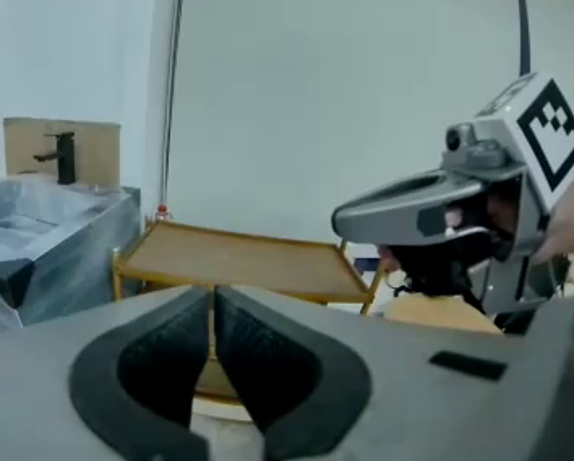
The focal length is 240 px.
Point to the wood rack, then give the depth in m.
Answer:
(245, 265), 0.702 m

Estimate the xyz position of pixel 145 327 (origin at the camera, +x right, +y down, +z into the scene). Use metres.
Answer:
(-0.040, 0.031, 0.066)

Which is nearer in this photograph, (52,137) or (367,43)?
(52,137)

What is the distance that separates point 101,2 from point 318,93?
2.807 ft

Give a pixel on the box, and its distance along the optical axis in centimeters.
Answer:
(20,231), 47.1 centimeters

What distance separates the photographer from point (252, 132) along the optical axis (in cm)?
85.0

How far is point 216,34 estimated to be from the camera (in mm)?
669

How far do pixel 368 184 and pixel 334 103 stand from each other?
35.7cm

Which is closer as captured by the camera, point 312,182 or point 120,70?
point 120,70

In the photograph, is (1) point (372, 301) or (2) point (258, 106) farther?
(2) point (258, 106)

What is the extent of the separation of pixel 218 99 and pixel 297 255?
612 millimetres

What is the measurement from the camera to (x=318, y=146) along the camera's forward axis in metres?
0.92

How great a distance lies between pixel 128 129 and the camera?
2.000 ft

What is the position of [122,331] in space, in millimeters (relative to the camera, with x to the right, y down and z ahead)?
(-44, 32, 60)

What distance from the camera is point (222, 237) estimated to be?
2.674ft

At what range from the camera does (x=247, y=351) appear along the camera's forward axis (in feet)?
0.31

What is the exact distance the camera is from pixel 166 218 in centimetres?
82.1

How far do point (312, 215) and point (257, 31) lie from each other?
2.451 ft

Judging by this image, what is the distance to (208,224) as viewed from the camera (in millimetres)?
969
